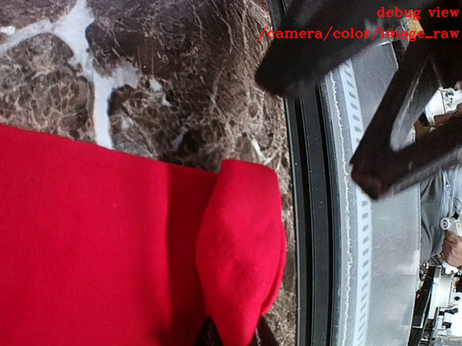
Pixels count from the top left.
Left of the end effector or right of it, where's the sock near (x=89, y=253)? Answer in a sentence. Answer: Relative to the gripper, the sock near (x=89, y=253) is on the left.
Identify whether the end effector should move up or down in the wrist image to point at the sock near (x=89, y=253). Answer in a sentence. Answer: For the fingers to point right at the sock near (x=89, y=253), the wrist-cam view says move up.
